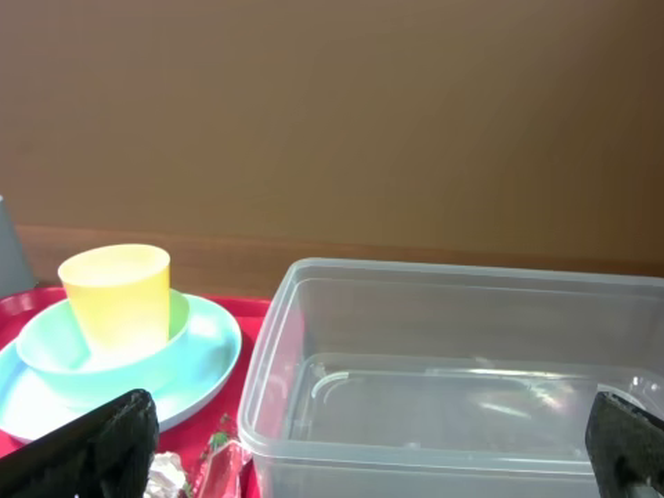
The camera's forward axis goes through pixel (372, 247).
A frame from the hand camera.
- Where does the yellow cup lie, in cm, relative to the point between the gripper's closed fingertips? Use camera axes x right, y down, z forward.
= [-18.7, -1.4, 23.3]
